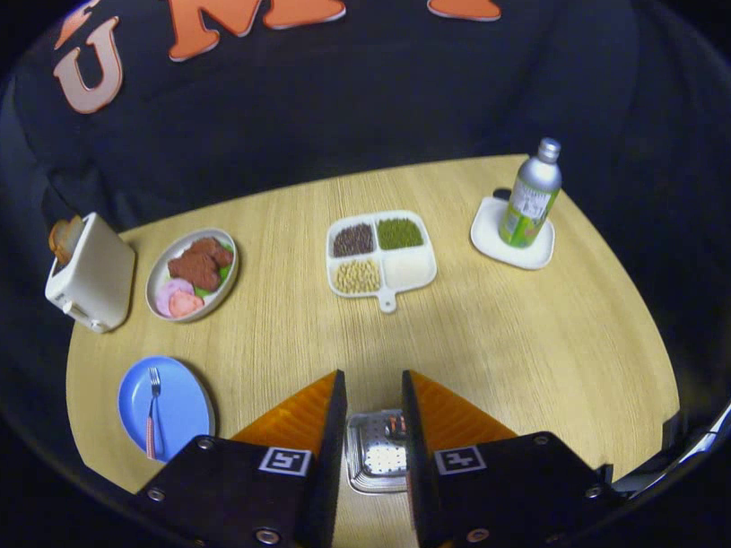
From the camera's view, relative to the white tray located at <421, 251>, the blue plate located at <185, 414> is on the left.
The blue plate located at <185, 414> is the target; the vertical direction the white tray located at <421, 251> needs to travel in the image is down.
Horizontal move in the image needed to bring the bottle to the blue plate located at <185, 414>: left.
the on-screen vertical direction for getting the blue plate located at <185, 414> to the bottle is up
